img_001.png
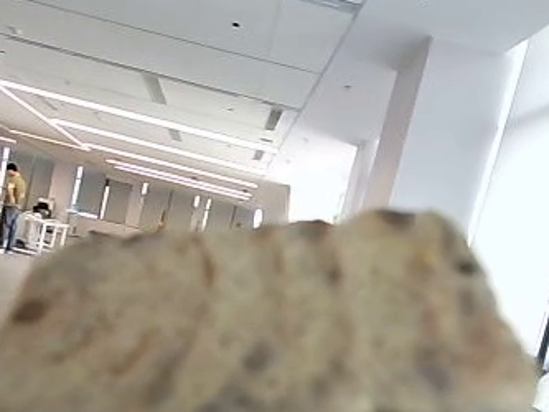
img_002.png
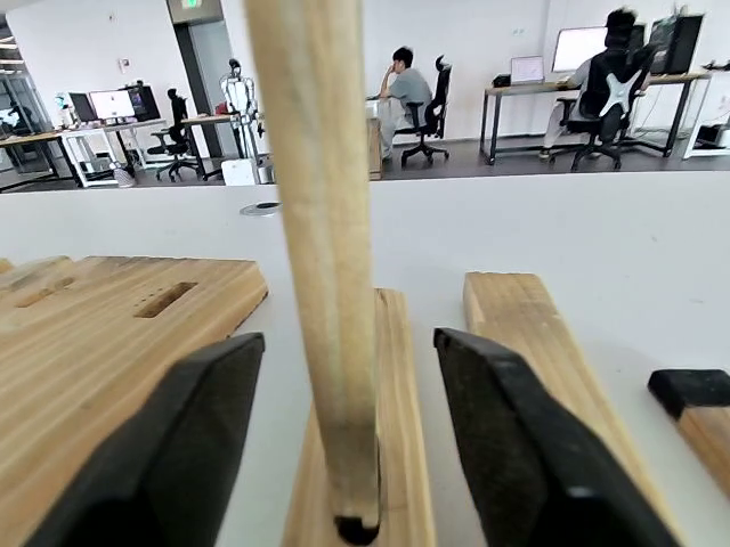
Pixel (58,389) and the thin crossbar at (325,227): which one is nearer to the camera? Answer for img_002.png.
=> The closer one is the thin crossbar at (325,227).
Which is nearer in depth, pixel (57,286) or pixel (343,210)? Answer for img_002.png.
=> Closer: pixel (343,210)
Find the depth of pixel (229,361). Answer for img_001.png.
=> Roughly 2.1 in.
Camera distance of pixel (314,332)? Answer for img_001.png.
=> Somewhere near 2.2 in.
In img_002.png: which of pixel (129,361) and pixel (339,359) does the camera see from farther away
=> Pixel (129,361).
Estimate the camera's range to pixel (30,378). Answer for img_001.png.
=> Roughly 2.1 in from the viewpoint.
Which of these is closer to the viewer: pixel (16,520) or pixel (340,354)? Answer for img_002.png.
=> It's pixel (340,354).
